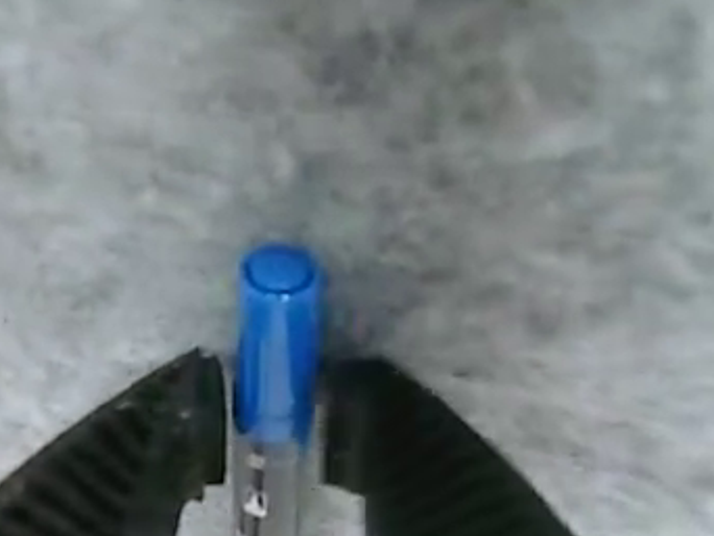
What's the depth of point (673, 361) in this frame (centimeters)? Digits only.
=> 10.7
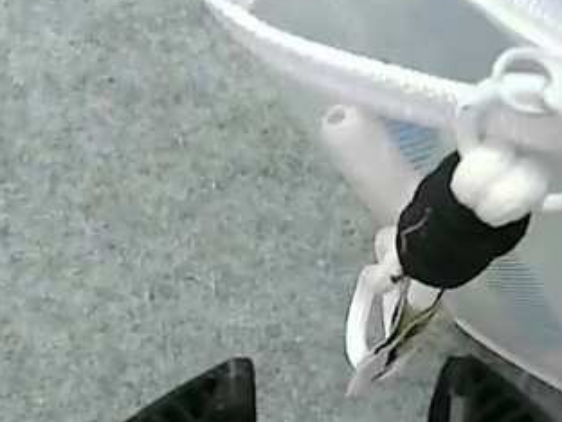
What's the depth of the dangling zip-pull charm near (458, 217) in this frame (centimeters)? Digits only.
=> 14.9
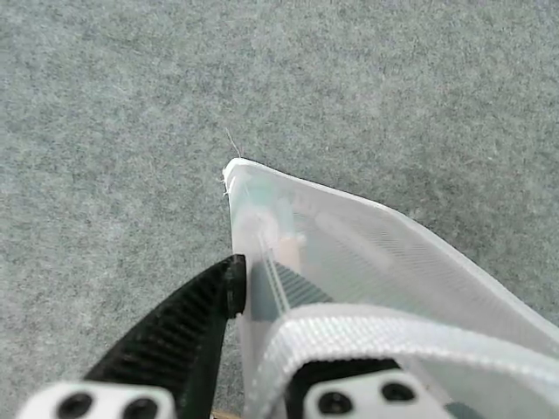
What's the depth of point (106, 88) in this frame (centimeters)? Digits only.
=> 26.2
